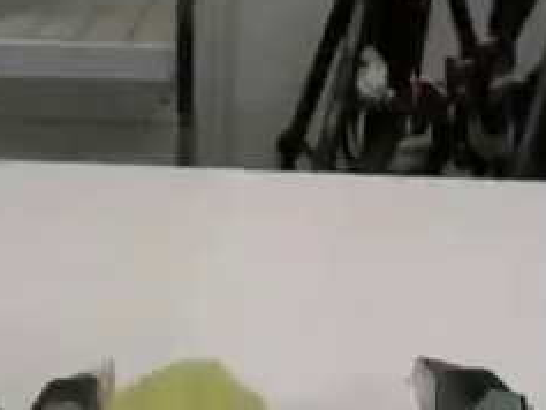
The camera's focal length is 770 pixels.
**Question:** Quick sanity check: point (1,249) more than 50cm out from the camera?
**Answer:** nope

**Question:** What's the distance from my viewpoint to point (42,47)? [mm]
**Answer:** 834mm

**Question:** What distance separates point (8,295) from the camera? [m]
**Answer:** 0.290m

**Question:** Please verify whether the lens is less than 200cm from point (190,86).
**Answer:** yep

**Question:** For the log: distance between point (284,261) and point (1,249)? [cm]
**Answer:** 12.0cm

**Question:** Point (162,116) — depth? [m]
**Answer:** 1.217m

